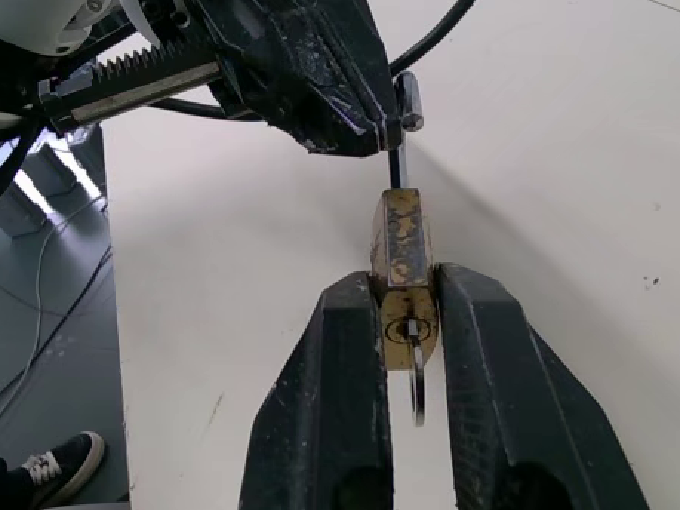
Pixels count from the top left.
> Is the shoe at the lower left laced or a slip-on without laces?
Laced
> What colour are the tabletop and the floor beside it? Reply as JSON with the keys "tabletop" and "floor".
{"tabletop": "white", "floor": "grey"}
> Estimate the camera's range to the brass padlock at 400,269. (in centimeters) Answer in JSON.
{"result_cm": 9.6}
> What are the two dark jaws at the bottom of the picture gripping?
A worn brass padlock
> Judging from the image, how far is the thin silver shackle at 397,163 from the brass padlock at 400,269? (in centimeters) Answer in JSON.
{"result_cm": 2.5}
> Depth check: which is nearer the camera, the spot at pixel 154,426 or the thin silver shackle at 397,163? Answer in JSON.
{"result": "thin silver shackle at 397,163"}
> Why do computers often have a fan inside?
A fan moves air over hot parts such as the processor to keep them from overheating.
